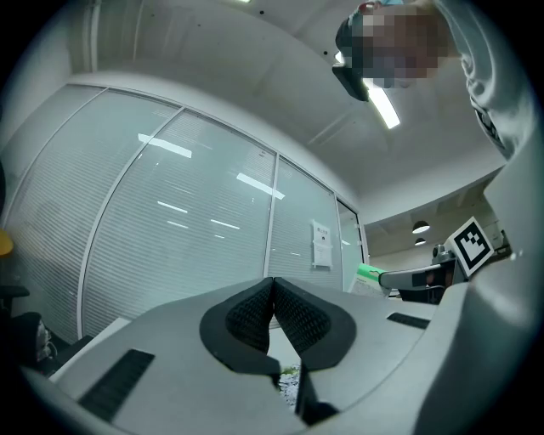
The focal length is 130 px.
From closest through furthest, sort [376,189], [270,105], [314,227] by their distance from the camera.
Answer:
[314,227], [270,105], [376,189]

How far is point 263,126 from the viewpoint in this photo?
145.3 centimetres

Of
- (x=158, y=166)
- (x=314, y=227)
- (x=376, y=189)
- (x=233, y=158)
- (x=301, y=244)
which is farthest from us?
(x=376, y=189)

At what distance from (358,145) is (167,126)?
10.403ft

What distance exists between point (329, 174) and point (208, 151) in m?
1.916

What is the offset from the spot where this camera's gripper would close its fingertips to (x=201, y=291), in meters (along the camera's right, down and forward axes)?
(-0.412, 0.382, 0.511)

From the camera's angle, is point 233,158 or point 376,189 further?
point 376,189

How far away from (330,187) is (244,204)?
147.1 centimetres

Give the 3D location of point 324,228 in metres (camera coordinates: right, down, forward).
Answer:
(0.629, 0.141, 1.459)

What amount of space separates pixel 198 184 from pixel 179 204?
0.624 ft

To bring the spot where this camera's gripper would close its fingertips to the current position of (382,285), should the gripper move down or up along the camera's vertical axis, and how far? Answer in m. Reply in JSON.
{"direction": "down", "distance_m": 0.070}

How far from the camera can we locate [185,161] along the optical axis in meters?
0.793

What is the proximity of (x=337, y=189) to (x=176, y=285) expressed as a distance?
2.400 meters

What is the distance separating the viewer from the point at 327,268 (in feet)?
4.224

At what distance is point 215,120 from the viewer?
1039 millimetres

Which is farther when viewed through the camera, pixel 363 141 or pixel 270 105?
pixel 363 141

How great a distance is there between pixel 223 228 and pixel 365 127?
9.736ft

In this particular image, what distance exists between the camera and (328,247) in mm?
1392

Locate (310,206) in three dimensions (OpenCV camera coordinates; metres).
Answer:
(0.452, -0.109, 1.438)

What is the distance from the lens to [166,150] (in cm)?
72.1

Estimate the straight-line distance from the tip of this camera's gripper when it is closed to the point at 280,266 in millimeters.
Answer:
931

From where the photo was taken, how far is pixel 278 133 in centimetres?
158.8

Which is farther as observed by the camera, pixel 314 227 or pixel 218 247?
pixel 314 227

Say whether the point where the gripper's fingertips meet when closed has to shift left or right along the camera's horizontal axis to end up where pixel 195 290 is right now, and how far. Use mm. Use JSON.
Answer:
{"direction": "left", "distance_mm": 441}

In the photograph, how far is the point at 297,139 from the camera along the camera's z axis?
6.038 feet

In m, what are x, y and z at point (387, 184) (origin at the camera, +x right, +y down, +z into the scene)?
(2.562, -0.699, 2.232)

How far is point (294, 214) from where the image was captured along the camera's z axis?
1.244 meters
